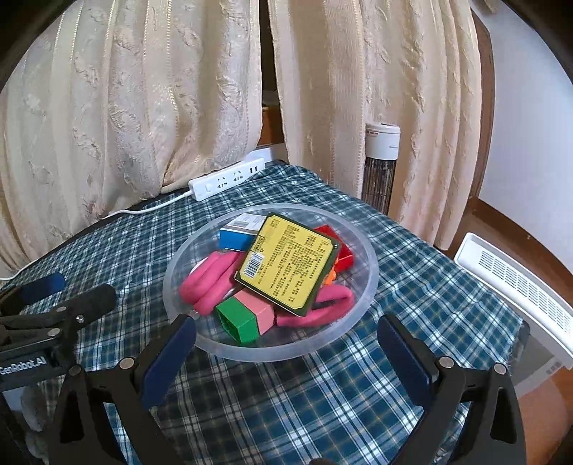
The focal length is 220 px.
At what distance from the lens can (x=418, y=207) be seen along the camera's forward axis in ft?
3.144

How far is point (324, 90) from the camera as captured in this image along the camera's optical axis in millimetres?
436

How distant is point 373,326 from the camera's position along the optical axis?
18.5 centimetres

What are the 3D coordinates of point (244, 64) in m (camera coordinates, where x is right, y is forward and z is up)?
(-0.086, 0.309, 0.366)

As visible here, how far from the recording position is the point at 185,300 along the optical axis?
0.614 feet

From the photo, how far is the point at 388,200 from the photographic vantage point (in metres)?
0.648

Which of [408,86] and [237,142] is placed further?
[408,86]

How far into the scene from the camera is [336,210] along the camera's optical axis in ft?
1.150

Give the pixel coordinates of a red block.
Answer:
[343,258]

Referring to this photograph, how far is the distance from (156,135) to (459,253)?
29.88 inches

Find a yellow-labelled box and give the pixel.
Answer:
(290, 264)

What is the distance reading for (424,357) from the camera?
66 millimetres

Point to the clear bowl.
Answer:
(369, 282)

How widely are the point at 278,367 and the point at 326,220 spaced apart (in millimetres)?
196

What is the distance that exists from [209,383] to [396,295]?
0.202 metres

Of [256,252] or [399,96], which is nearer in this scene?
[256,252]

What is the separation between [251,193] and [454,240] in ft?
5.502

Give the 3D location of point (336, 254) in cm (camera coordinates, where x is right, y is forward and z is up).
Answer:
(3.7, 16.6, -0.2)

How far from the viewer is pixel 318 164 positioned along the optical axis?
589 mm
